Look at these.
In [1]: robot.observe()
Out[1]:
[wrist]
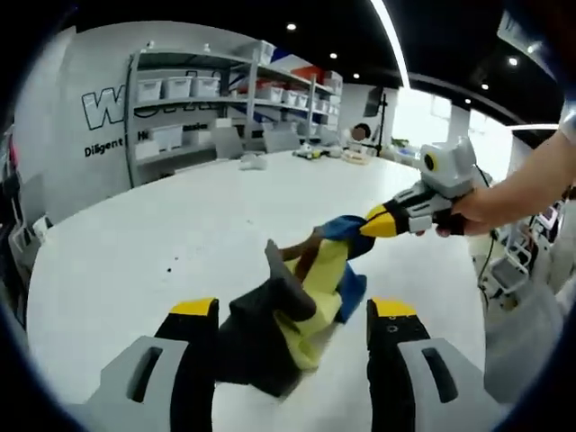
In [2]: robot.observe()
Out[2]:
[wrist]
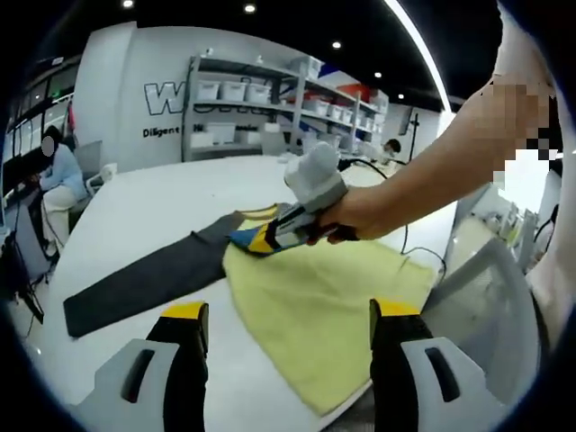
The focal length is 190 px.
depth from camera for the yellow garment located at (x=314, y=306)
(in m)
0.24
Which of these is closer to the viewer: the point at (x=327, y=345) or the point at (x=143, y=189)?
point at (x=327, y=345)
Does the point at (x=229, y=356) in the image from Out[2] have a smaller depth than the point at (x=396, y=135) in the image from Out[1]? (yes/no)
Yes
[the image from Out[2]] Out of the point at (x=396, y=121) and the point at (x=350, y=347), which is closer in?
point at (x=350, y=347)
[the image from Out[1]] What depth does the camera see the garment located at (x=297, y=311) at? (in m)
0.15
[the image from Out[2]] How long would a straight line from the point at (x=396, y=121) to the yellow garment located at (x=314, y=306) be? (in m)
6.16
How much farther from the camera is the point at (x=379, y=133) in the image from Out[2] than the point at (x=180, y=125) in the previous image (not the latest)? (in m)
2.62
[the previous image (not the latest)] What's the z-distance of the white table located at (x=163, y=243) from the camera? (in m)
0.35
